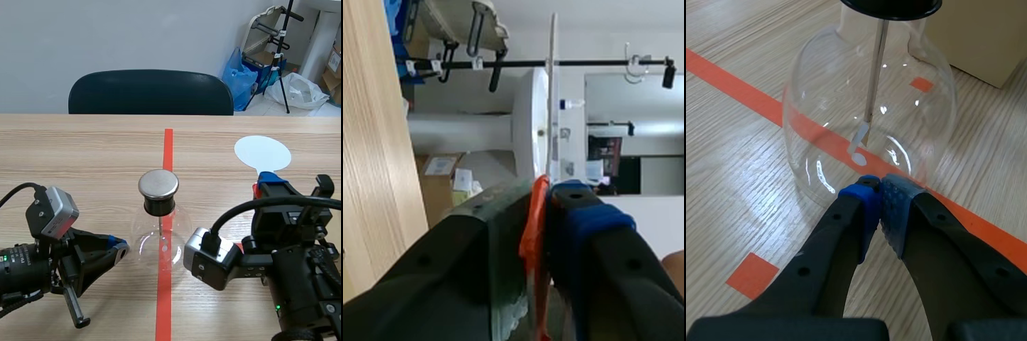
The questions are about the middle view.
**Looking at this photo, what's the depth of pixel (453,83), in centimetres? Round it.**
244 cm.

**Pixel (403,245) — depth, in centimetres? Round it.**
55 cm.

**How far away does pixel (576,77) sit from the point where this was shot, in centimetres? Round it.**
253 cm.

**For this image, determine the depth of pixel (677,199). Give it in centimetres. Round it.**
240 cm.

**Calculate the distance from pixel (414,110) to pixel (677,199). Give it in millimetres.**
1251 mm.

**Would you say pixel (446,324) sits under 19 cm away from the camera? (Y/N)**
Y.

